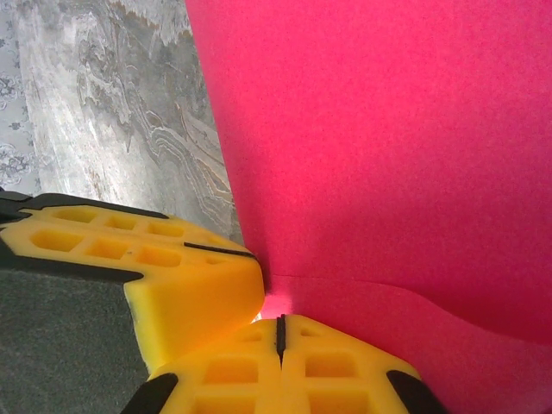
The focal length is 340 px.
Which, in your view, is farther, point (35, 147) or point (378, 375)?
point (35, 147)

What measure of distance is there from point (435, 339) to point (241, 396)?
0.037 meters

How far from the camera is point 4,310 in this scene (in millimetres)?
64

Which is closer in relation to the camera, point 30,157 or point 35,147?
point 35,147

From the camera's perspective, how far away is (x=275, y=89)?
0.083m

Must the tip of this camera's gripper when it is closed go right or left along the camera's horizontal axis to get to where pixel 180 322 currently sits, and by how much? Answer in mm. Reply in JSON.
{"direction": "left", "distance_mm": 23}

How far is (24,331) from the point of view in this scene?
0.065 meters

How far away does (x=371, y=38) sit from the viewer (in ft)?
0.199

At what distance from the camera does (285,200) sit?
0.086 meters

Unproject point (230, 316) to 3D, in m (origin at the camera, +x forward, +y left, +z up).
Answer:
(0.088, 0.012, -0.029)

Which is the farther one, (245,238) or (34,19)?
(34,19)

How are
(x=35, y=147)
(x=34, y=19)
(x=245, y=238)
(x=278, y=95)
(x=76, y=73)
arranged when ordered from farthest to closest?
(x=35, y=147)
(x=34, y=19)
(x=76, y=73)
(x=245, y=238)
(x=278, y=95)

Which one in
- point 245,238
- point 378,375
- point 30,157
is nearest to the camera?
point 378,375

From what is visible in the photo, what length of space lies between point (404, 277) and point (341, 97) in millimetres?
38

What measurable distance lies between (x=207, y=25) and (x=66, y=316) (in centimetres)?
8.6

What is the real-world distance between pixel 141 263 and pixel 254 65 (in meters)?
0.057

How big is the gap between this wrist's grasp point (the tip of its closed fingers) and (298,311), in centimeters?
0.9

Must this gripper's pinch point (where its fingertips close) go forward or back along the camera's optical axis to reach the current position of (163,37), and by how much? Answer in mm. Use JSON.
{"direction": "forward", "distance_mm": 31}

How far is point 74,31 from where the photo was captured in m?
0.212

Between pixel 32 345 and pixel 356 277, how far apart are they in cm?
6.8

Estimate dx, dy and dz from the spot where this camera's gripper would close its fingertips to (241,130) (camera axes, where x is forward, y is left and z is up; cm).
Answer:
(0.3, 1.1, 5.7)

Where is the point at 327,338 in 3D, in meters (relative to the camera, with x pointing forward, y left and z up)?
(0.077, -0.011, -0.030)

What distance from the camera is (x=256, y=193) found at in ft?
0.312

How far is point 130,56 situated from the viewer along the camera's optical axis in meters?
0.151

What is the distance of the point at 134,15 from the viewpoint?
5.53 inches

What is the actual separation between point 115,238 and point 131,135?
9.9cm

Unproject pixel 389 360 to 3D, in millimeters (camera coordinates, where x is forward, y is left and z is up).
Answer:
(67, -22, -30)
